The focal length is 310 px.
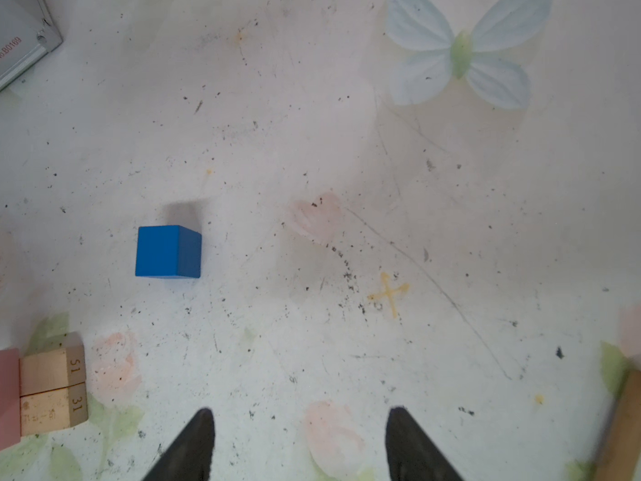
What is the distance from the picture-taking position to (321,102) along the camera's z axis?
22.0cm

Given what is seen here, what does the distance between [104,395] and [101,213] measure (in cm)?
12.6

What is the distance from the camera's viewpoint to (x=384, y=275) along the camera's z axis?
0.642 feet

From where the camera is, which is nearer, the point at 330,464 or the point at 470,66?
the point at 330,464

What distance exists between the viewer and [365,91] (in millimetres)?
217

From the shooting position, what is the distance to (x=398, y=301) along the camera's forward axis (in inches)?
7.57

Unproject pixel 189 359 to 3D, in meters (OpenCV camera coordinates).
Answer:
(-0.090, 0.077, 0.202)

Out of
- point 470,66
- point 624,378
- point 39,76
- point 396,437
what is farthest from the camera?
point 39,76

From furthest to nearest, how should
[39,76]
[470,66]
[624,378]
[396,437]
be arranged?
[39,76], [470,66], [624,378], [396,437]

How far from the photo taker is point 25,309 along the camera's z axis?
8.78 inches

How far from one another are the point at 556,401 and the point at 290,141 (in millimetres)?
217

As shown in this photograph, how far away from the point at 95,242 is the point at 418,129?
24.8cm

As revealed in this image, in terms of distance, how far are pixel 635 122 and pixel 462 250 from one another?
0.394 feet

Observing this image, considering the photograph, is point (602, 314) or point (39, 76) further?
point (39, 76)

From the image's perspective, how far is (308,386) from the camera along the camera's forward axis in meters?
0.190

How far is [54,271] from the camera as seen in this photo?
0.225m

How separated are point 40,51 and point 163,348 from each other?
0.861ft

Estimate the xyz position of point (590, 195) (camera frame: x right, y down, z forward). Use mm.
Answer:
(156, -24, 190)

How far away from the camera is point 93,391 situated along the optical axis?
0.206m

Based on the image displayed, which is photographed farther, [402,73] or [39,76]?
[39,76]

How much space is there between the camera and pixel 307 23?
231 mm

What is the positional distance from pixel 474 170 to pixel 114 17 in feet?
1.016

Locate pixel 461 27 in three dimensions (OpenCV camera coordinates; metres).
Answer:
(0.093, -0.132, 0.216)
